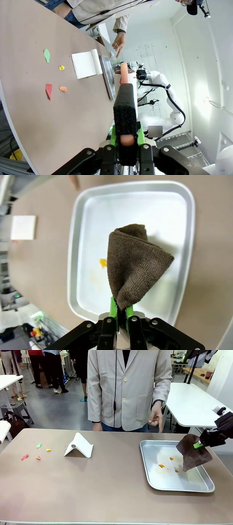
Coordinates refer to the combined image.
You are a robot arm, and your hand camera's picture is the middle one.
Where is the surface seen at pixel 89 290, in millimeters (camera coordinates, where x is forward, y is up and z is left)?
(341, -62, 65)

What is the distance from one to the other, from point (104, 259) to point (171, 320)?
0.20 m

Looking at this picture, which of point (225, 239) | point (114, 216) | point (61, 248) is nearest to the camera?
point (225, 239)

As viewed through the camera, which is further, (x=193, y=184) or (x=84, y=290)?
(x=84, y=290)

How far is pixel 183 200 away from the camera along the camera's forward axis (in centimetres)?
20.8

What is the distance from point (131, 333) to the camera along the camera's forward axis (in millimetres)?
85

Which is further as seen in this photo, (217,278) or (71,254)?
(71,254)

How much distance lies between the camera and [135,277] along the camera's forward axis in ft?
0.38

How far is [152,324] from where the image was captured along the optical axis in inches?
3.61

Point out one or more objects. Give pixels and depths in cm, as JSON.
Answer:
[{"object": "cloth", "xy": [136, 264], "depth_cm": 11.7}, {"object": "tray", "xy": [83, 248], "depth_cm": 33.7}]

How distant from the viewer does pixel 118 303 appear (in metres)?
0.12

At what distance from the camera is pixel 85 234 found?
12.96 inches

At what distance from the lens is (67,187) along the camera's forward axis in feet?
1.19

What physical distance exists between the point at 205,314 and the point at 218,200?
22.6 cm

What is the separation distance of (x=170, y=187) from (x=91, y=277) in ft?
0.90

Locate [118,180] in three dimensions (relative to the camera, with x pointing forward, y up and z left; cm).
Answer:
(27.1, 20.4, -1.0)

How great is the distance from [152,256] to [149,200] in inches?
7.24

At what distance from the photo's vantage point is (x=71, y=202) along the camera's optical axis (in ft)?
1.18
